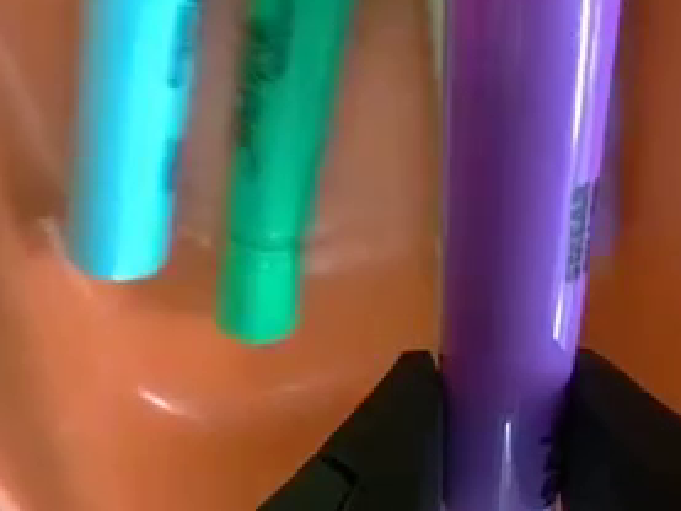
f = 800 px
1. Let me know the depth of the green marker located at (293,62).
Approximately 132 millimetres.
2. Let me know the depth of the light blue marker located at (141,38).
Approximately 122 millimetres.
3. Let me know the depth of point (532,303).
Approximately 80 millimetres.
4. Let me know the depth of point (70,475).
Approximately 161 millimetres.
5. Let me know the depth of point (47,399).
Approximately 160 millimetres.
6. Let me know the depth of point (286,487).
Approximately 70 millimetres.
7. Estimate how far from the lens point (303,35) is.
130 millimetres, roughly.
8. Point (483,11) is how far from the camera?
Its depth is about 71 millimetres.
